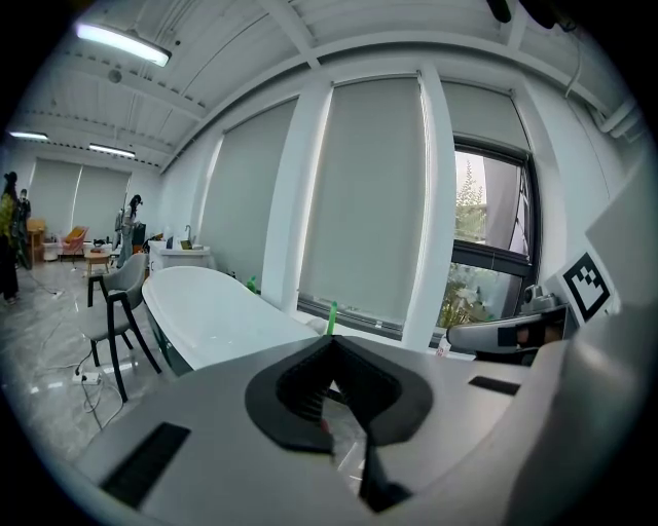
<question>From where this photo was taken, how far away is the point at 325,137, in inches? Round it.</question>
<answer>40 inches</answer>
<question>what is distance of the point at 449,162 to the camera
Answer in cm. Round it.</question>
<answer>58 centimetres</answer>
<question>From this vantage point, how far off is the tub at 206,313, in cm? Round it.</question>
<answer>99 centimetres</answer>
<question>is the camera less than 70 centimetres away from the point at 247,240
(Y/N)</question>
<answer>N</answer>
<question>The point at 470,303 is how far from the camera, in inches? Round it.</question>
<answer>34 inches</answer>
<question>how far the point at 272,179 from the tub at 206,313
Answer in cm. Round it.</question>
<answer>125 centimetres</answer>
